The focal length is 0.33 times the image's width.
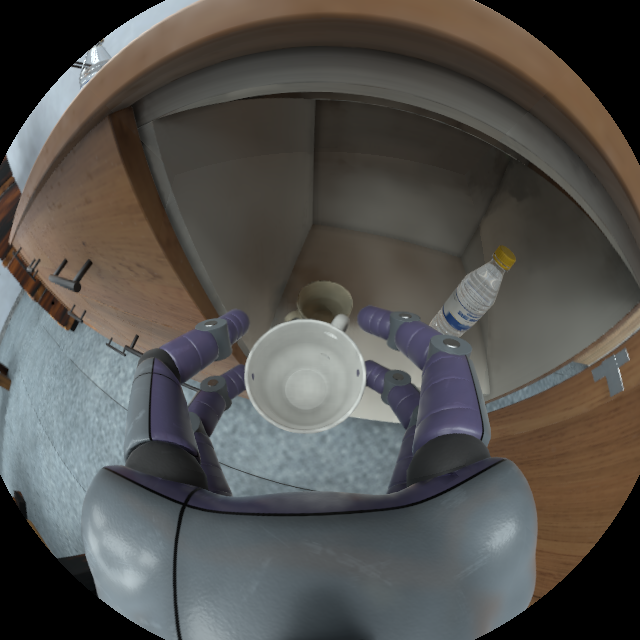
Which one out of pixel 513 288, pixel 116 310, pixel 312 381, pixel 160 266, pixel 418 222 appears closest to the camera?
pixel 160 266

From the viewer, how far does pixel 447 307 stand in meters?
0.314

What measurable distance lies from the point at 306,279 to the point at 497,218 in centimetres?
47.2

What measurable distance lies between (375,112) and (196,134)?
15.46 inches

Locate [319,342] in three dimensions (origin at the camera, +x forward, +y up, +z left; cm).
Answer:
(19.0, -2.0, 0.0)

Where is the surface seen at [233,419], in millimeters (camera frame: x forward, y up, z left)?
(672, -358, 311)

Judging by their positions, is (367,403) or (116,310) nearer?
(116,310)

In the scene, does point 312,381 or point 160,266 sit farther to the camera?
point 312,381

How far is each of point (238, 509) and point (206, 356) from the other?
8.6cm

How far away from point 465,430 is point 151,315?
1.056 feet

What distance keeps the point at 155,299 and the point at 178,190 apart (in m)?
0.132

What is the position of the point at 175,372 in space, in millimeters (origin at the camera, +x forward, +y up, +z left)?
(77, -23, 63)

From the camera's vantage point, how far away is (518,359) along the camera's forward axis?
253 millimetres

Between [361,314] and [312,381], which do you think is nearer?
[361,314]

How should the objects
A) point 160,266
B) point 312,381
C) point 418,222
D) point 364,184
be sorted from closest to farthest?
point 160,266
point 312,381
point 364,184
point 418,222

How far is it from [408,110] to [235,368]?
45.0cm

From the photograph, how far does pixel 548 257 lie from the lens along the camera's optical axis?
19.3cm

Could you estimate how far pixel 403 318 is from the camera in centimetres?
11.8

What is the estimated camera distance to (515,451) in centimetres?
20.5

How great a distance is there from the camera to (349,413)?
133 mm

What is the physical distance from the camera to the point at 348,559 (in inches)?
0.53

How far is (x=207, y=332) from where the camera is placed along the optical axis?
10.2 cm

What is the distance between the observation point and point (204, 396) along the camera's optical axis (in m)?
0.114
